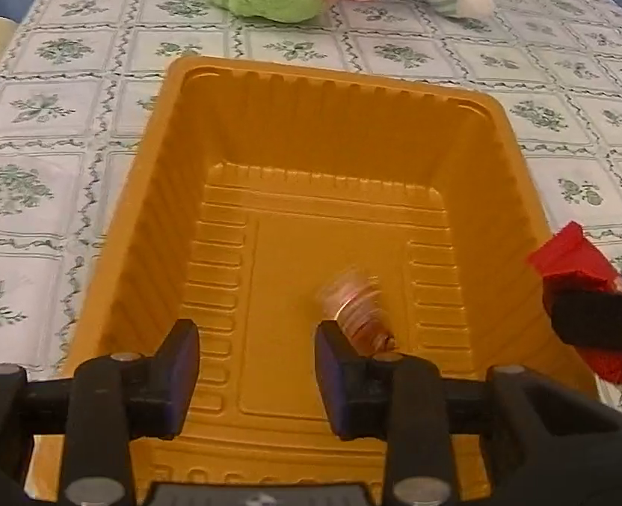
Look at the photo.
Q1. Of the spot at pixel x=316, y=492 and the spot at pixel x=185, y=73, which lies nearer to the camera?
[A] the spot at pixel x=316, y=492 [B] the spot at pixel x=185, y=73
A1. A

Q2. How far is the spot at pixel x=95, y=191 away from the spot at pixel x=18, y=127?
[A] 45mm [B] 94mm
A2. B

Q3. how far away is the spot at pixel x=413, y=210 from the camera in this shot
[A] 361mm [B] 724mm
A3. A

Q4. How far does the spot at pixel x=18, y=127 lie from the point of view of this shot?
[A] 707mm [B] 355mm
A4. B

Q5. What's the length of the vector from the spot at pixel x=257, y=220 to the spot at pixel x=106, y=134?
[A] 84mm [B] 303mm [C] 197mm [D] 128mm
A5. D

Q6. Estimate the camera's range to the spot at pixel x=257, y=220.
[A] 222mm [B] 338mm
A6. B

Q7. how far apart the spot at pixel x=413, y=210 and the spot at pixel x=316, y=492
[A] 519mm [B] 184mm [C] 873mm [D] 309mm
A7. D

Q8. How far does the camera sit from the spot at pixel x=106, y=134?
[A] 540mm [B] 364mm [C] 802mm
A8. B

